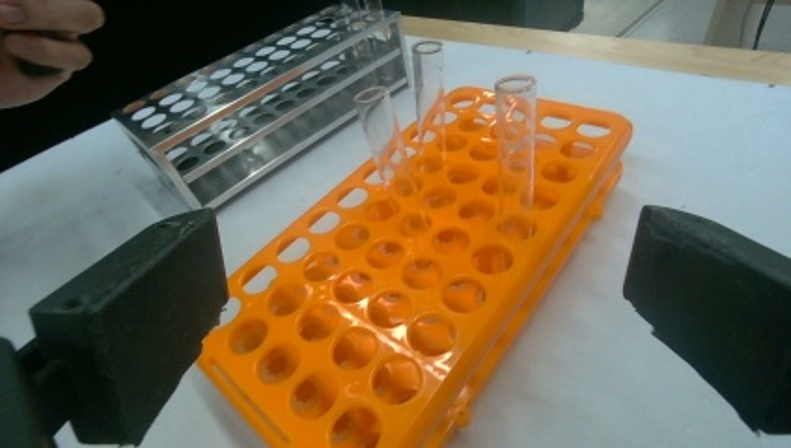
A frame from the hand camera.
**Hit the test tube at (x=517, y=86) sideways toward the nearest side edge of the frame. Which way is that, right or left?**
right

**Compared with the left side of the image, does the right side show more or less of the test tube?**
more

